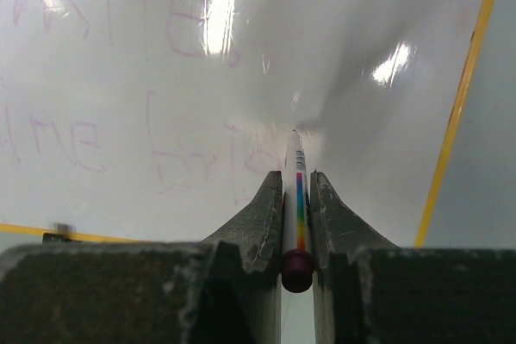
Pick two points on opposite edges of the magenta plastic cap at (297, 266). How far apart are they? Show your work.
Physical span ≈ 1.0 cm
Edge pixels: (297, 249), (297, 292)
Apparent span = 292 − 249 = 43 px
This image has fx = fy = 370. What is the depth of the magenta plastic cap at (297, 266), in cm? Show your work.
Depth = focal length × physical span ÷ apparent span = 370 × 1.0 ÷ 43 = 8.6 cm
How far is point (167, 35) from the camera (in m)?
0.22
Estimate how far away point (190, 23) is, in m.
0.22
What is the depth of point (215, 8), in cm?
21.3
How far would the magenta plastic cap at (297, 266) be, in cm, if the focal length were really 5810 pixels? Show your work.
Depth = focal length × physical span ÷ apparent span = 5810 × 1.0 ÷ 43 = 135.1 cm
